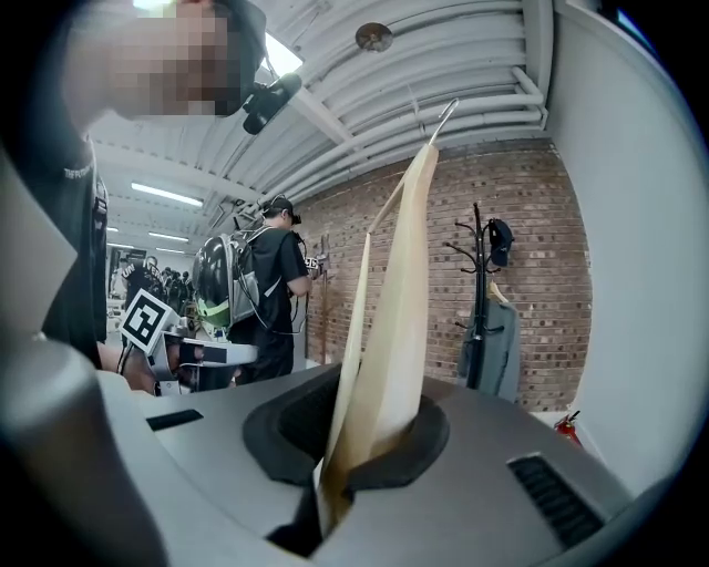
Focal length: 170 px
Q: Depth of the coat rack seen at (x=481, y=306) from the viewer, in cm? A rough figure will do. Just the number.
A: 80
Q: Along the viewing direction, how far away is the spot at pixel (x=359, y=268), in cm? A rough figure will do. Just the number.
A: 163
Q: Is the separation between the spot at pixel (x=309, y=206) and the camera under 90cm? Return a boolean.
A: False
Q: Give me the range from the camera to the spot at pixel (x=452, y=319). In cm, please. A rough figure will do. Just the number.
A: 113
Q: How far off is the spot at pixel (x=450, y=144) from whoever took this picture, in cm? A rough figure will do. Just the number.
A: 112
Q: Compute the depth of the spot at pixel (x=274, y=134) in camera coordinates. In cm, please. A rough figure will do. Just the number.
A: 139
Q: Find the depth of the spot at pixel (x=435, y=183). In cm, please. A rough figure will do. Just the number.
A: 124
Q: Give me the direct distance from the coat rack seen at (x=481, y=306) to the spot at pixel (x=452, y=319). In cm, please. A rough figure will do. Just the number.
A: 36
